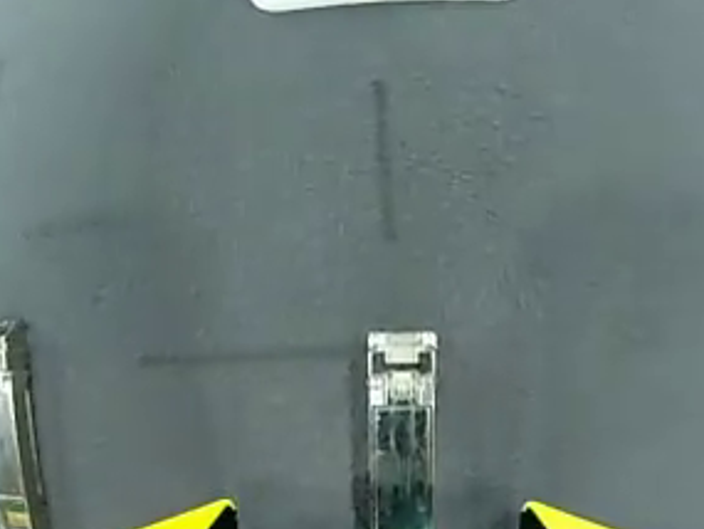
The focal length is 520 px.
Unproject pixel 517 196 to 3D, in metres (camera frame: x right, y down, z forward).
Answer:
(0.040, -0.017, 0.121)

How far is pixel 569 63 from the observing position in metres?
0.13

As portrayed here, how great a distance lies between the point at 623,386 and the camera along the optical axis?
0.360ft

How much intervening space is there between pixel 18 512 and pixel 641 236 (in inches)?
7.27

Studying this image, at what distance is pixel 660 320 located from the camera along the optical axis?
11.2 centimetres

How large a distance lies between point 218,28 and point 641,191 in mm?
125

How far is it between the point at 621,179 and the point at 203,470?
12.8 cm

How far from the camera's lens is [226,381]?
0.392 ft

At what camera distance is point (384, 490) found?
0.11 meters

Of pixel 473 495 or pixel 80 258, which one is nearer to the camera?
pixel 473 495

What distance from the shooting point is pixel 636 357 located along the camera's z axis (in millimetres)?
111

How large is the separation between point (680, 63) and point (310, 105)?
0.11 metres

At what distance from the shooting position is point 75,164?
13.5 cm

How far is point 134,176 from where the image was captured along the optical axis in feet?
0.43

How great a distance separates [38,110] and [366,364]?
131 millimetres

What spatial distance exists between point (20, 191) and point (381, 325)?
117 mm

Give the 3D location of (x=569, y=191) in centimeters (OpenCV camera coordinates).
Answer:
(5.3, -1.9, 12.0)

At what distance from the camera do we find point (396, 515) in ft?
0.34

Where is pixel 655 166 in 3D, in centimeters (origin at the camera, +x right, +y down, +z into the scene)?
(7.9, -2.8, 11.9)
